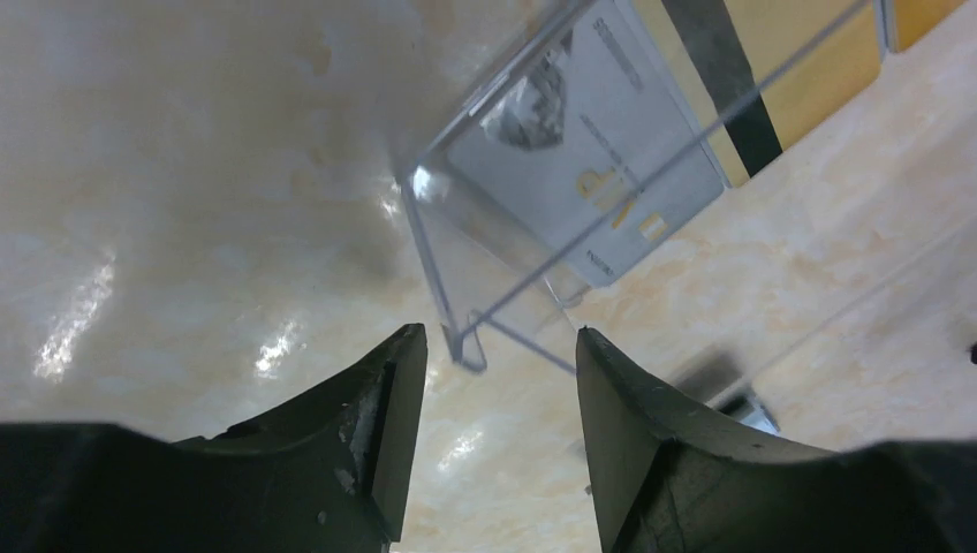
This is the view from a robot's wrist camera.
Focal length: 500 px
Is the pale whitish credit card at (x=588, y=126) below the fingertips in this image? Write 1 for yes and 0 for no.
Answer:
0.
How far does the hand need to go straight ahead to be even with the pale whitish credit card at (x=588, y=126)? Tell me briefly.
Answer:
Approximately 4.6 centimeters.
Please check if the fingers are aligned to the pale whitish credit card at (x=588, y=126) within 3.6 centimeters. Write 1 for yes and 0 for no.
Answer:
0
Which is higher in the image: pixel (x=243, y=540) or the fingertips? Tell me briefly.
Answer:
The fingertips are higher in the image.
